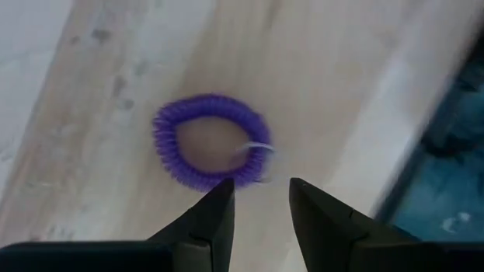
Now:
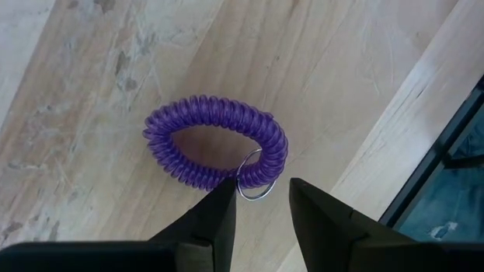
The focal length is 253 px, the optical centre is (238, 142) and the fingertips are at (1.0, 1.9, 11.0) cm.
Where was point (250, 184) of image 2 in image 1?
[246, 181]
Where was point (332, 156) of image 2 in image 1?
[321, 152]
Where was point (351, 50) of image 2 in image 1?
[327, 54]
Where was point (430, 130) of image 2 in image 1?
[412, 122]
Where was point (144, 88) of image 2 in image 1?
[141, 106]
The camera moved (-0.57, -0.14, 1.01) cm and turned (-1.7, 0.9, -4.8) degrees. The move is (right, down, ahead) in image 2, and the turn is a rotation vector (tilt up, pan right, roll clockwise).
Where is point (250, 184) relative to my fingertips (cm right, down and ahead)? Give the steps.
In image 1: (246, 181)
Lens distortion: small, but the point shifts too little to triangulate reliably
Depth by eye ≈ 10.9 cm
Right of the camera = (x − centre x) × depth / focal length = (250 − 238) × 10.9 / 253 = 0.5 cm
Down from the camera = (y − centre y) × depth / focal length = (184 − 142) × 10.9 / 253 = 1.8 cm
Offset = (right, down, depth) − fingertips = (0.5, 1.8, 10.9) − (1.0, 1.9, 11.0) = (-0.5, -0.1, -0.1) cm
If I closed now, would that point be between the fingertips? yes
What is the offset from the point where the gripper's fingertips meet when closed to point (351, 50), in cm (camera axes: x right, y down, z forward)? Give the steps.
In image 1: (327, 54)
Lens distortion: small
With the camera's turn undone = (327, 54) rotated by (1.7, -0.9, 4.8) degrees = (331, 54)
Disparity in x = 331 − 351 = -20 px
Pixels from centre = 331 − 238 = 93 px
Depth = (focal length × move right − pixels from centre × move ahead) / disparity = (253 × (-0.57) − 93 × 1.01) / (-20) = (-144.21 − 93.93) / (-20) = -238.14 / (-20) = 11.9 cm
Right of the camera = (x − centre x) × depth / focal length = (351 − 238) × 11.9 / 253 = 5.3 cm
Down from the camera = (y − centre y) × depth / focal length = (50 − 142) × 11.9 / 253 = -4.3 cm
Offset = (right, down, depth) − fingertips = (5.3, -4.3, 11.9) − (1.0, 1.9, 11.0) = (4.3, -6.2, 0.9) cm
If I closed now, would that point be between the fingertips? no
